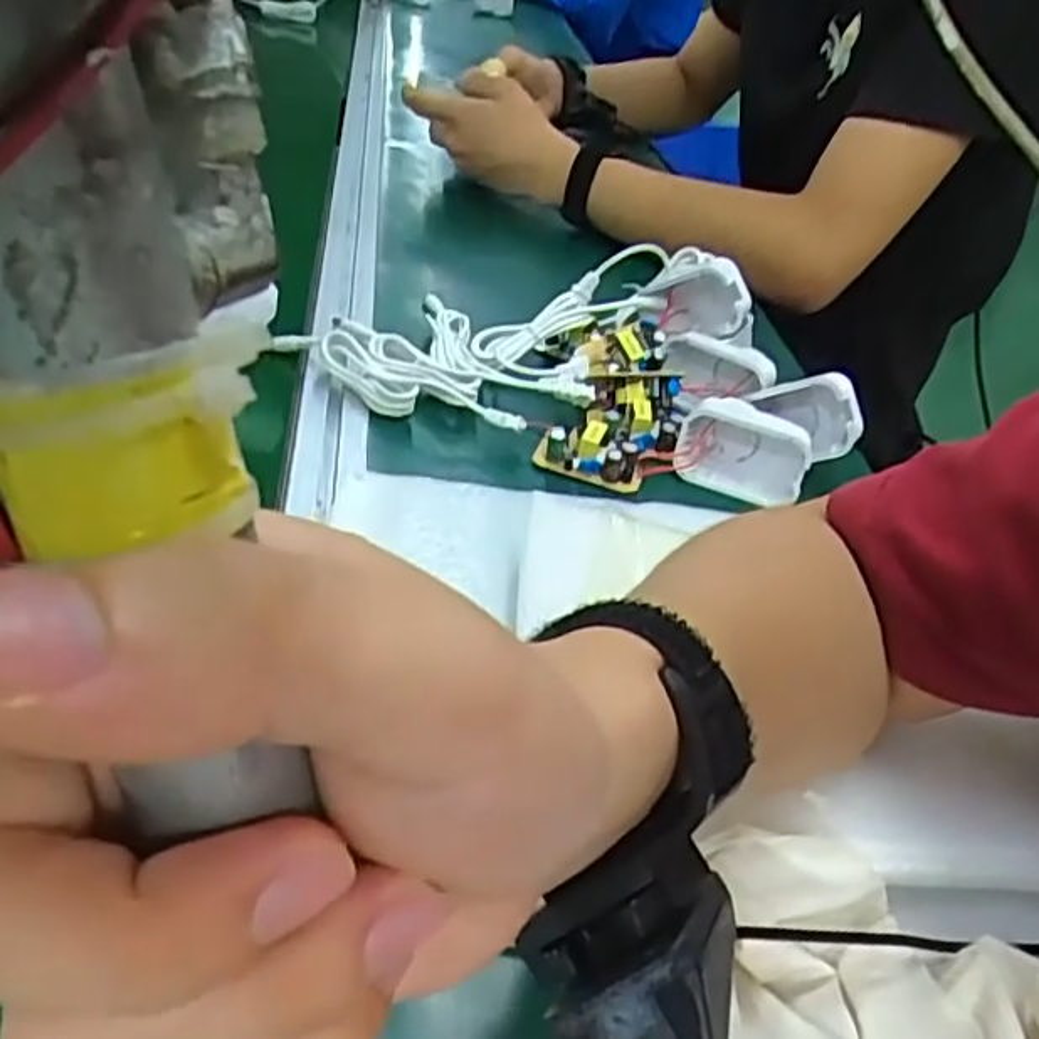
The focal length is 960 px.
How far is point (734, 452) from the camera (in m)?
0.52
